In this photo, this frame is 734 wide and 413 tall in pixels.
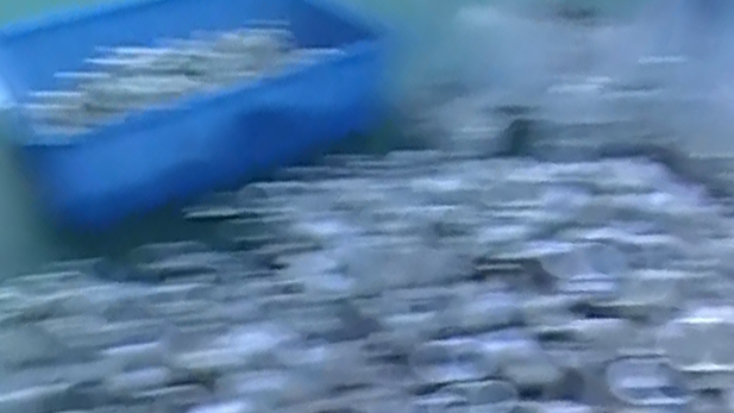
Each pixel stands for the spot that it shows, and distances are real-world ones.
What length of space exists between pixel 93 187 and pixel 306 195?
6.52 inches

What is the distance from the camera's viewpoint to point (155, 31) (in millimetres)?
735

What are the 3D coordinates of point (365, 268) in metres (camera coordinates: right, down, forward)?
(-0.001, 0.036, 0.485)

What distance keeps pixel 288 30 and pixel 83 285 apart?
0.341m

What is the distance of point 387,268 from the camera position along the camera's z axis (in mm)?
480

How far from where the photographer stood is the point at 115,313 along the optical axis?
1.533 feet

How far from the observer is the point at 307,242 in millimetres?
527

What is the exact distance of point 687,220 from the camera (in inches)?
18.33

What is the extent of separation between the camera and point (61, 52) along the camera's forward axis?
27.98 inches

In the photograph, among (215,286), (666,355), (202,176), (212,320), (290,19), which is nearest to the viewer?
(666,355)

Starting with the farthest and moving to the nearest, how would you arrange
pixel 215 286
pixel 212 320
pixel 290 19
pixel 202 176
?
pixel 290 19, pixel 202 176, pixel 215 286, pixel 212 320

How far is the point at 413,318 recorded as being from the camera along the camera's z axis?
45.7 centimetres

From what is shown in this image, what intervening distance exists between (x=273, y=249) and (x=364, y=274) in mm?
85

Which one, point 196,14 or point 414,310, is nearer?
point 414,310

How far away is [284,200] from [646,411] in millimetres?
281

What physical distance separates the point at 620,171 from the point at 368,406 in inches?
7.93

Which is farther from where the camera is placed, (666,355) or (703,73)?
(703,73)

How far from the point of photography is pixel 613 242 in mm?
457

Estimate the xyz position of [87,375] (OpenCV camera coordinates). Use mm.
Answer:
(-149, 90, 439)

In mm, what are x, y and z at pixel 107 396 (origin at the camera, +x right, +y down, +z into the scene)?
(-134, 98, 427)

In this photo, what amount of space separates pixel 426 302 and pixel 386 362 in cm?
4.3

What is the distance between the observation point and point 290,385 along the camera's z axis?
0.425m

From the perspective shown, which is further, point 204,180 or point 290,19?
point 290,19
